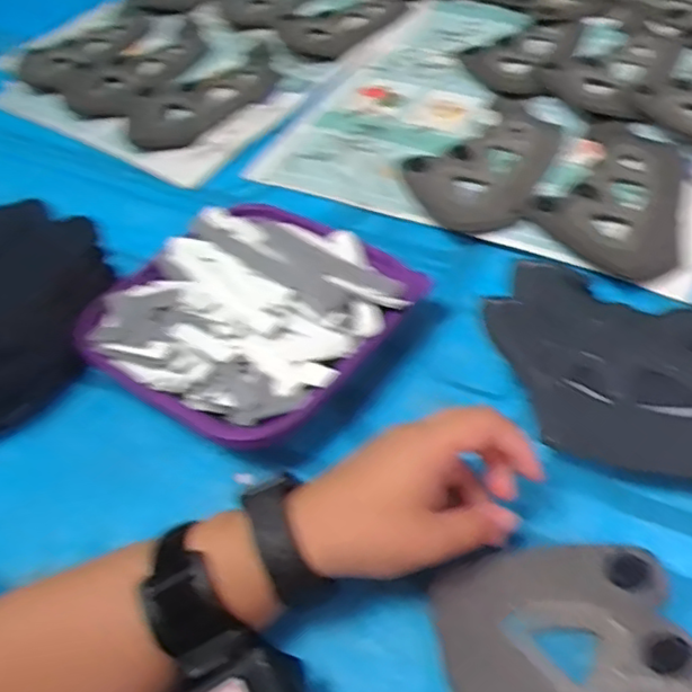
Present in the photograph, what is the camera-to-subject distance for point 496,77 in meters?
0.724

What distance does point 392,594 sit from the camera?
0.378 meters

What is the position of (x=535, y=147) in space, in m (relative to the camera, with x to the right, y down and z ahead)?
(0.170, -0.178, 0.649)

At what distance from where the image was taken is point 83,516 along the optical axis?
1.461 feet

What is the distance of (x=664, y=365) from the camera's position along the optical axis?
16.21 inches

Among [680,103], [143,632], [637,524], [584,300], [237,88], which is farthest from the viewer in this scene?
[237,88]

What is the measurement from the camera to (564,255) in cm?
54.4

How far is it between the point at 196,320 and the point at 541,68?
1.549ft

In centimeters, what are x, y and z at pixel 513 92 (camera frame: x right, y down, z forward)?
(16.3, -24.6, 70.6)

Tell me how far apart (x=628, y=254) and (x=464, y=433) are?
27.4cm

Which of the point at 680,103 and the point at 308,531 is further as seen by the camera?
the point at 680,103

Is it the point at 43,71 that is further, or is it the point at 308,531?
the point at 43,71

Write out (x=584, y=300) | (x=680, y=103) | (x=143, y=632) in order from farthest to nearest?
1. (x=680, y=103)
2. (x=584, y=300)
3. (x=143, y=632)

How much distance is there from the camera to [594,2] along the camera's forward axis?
84.2 cm

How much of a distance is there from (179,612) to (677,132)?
1.897 ft

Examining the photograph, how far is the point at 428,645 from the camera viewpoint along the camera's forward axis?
0.368 meters

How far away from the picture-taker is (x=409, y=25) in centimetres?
84.7

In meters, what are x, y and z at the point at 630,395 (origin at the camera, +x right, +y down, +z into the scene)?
(0.162, 0.028, 0.412)

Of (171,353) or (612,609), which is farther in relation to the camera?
(171,353)

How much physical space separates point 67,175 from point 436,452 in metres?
0.431

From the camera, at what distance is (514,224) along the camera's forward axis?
0.571 m

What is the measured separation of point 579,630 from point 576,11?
720 mm

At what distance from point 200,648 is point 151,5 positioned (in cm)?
78.3
